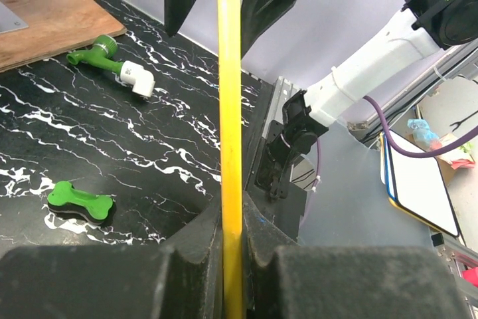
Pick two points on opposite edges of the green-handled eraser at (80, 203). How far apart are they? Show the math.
True size: about 7.3 cm
Opposite edges: (50, 193), (107, 213)
Size in pixels = sqrt((107 - 50)^2 + (213 - 193)^2) = 60 px
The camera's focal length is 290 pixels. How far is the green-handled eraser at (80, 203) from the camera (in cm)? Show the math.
Depth = focal length * true size / size in pixels = 290 * 7.3 / 60 = 35.3 cm
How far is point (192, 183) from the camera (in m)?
0.48
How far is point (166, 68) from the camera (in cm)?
61.5
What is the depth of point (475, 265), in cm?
71.4
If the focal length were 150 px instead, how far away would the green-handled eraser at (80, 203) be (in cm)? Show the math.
Depth = focal length * true size / size in pixels = 150 * 7.3 / 60 = 18.2 cm
